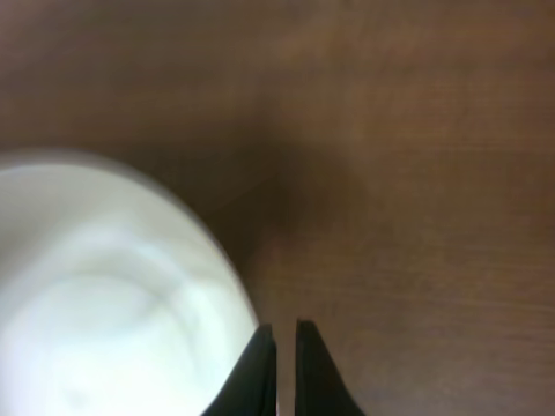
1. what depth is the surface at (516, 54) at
0.191 m.
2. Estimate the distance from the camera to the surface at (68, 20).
0.240 m.
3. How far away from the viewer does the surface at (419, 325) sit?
0.169 m.
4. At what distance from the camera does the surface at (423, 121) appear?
0.190 m.
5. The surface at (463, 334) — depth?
0.166 m.
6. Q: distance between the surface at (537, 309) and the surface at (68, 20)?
0.309 m.
